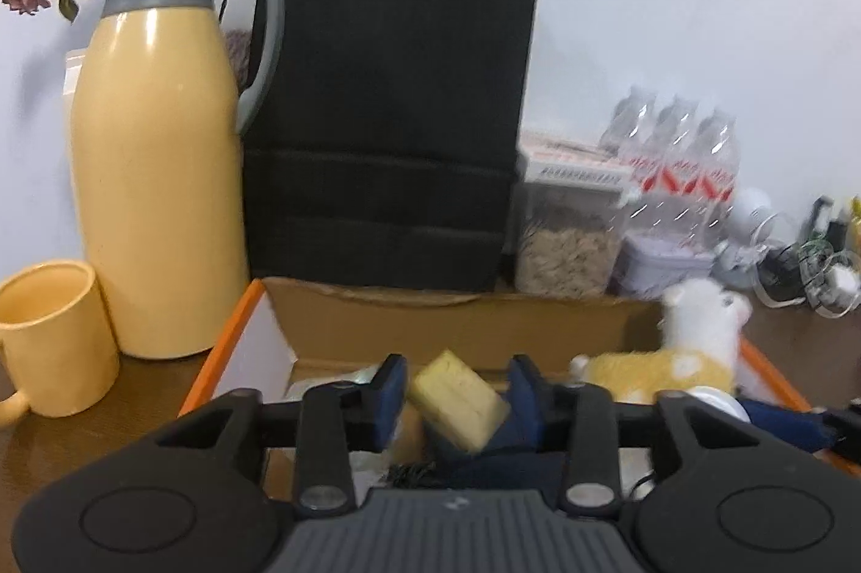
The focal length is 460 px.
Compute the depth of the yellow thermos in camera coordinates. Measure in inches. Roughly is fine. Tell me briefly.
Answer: 10 inches.
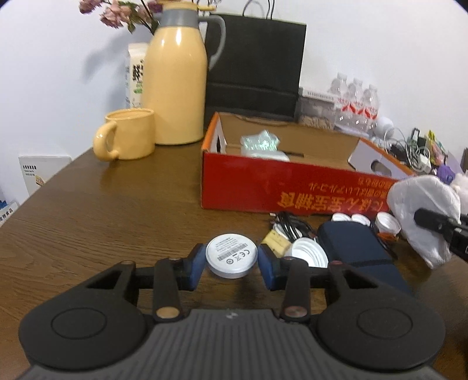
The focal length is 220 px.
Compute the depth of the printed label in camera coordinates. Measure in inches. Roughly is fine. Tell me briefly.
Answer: 6 inches.
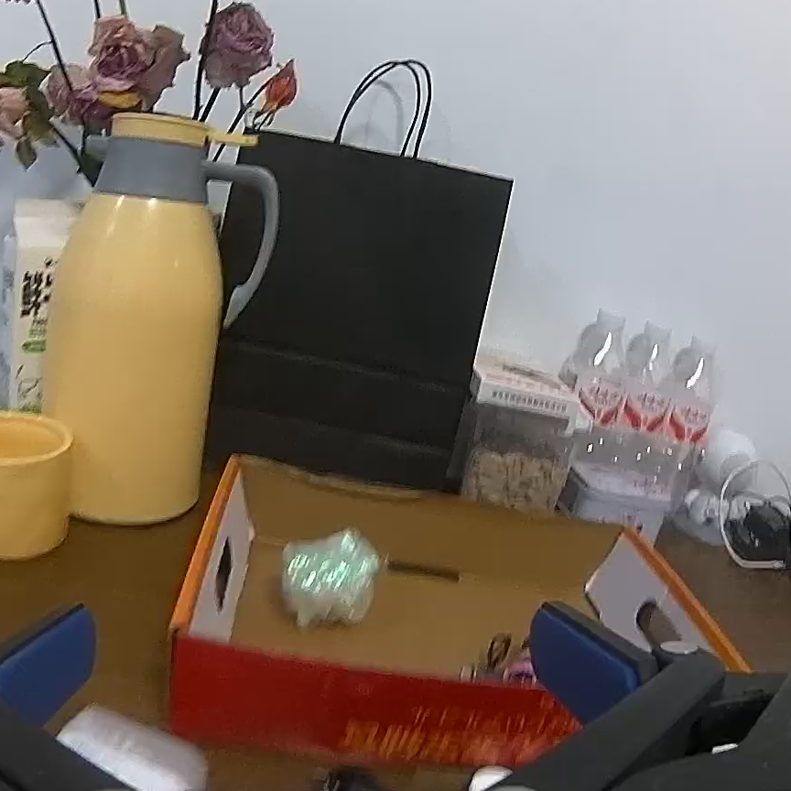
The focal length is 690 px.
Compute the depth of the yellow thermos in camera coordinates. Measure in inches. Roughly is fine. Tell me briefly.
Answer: 19 inches.
